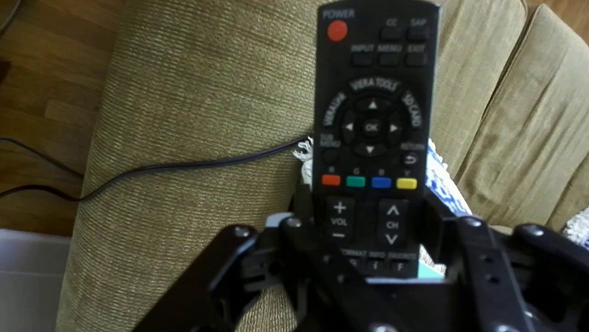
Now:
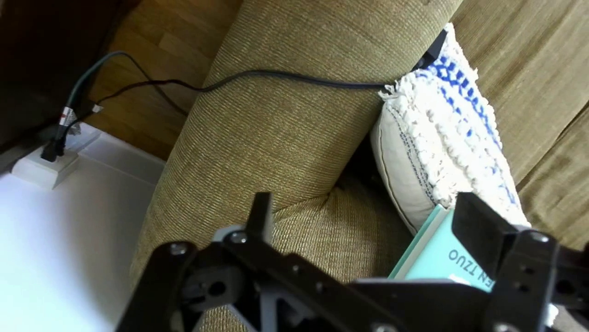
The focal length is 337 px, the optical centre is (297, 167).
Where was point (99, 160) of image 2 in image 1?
[1, 270]
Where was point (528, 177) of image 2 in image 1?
[465, 162]
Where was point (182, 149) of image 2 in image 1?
[74, 278]
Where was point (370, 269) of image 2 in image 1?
out of view
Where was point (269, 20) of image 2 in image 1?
[139, 106]
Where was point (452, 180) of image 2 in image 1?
hidden
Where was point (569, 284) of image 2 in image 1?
on the gripper
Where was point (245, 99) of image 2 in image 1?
[134, 205]
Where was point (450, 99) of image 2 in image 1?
hidden
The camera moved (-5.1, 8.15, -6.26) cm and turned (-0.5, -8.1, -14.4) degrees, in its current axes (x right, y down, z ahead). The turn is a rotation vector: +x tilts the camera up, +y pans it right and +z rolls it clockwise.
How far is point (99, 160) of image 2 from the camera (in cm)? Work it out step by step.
In image 1: (1, 270)
Lens distortion: small
Without the rotation = (1, 270) rotated by (0.5, 8.1, 14.4) degrees = (63, 193)
Parallax in x = 63 - 99 = -36 px
Pixels from centre = 63 - 297 = -234 px
Depth = (focal length * move right - pixels from centre * move ahead) / parallax = (337 * (-5.1) - (-234) * (-6.26)) / (-36) = (-1718.7 - 1464.84) / (-36) = -3183.54 / (-36) = 88.4 cm
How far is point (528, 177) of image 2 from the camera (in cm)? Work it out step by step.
In image 1: (465, 162)
Lens distortion: small
Without the rotation = (465, 162) rotated by (0.5, 8.1, 14.4) degrees = (525, 210)
Parallax in y = 210 - 177 = 33 px
Pixels from centre = 210 - 167 = 43 px
Depth = (focal length * move down - pixels from centre * move ahead) / parallax = (337 * 8.15 - 43 * (-6.26)) / 33 = (2746.55 - (-269.18)) / 33 = 3015.73 / 33 = 91.4 cm
